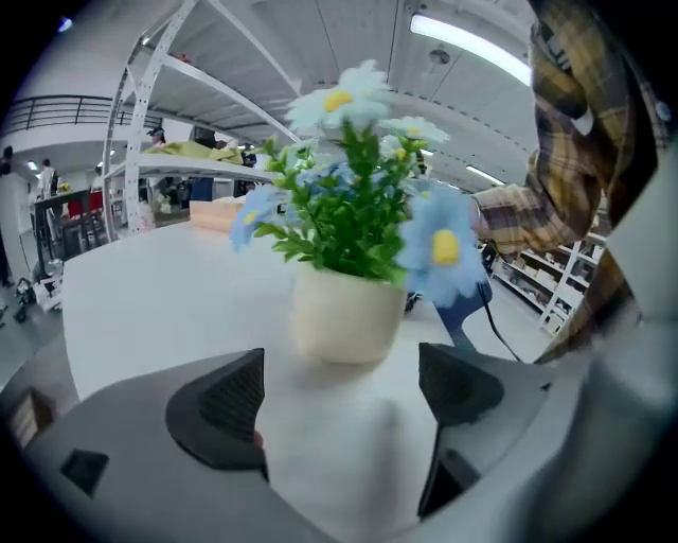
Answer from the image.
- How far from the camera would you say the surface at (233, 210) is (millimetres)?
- approximately 365 mm
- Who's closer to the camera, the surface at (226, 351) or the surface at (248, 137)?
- the surface at (226, 351)
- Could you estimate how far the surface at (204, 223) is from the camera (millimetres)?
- approximately 402 mm
